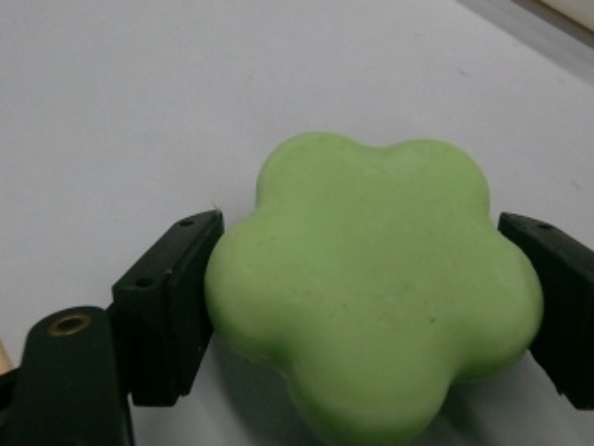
(1) Determine whether the spot at pixel [193, 125] is positioned farther from the camera than the spot at pixel [509, 400].
a. Yes b. No
Solution: a.
(2) Is the spot at pixel [108, 132] further away from the camera than the spot at pixel [283, 181]?
a. Yes b. No
Solution: a.
(3) Guess how far the spot at pixel [500, 73] is from the lens.
a. 28.2cm b. 113.4cm c. 56.5cm d. 14.1cm
Solution: d.
(4) Between the spot at pixel [283, 181] and the spot at pixel [297, 331], how far is it?
a. 2.7cm b. 7.9cm c. 13.4cm d. 4.6cm
Solution: a.
(5) Camera-to-spot at pixel [299, 272] range?
a. 6.6cm b. 12.0cm c. 3.6cm
Solution: a.
